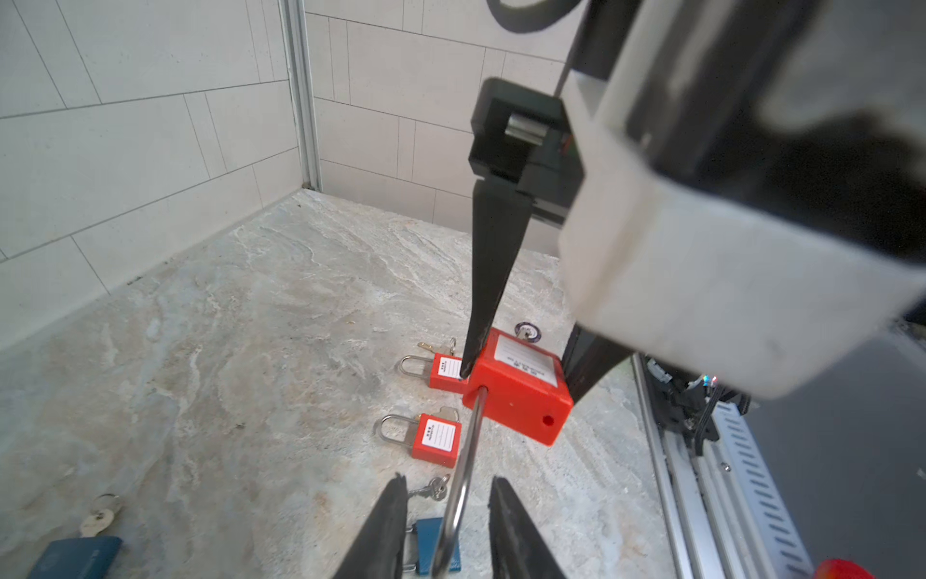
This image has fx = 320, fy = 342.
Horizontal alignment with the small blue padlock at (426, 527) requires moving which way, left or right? left
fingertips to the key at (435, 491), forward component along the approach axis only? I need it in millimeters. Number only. 143
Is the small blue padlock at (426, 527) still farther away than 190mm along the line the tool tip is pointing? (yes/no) no
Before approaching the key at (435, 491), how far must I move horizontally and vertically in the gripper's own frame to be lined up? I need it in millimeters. left 8 and down 200
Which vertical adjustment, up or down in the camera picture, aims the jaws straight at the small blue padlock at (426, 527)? down
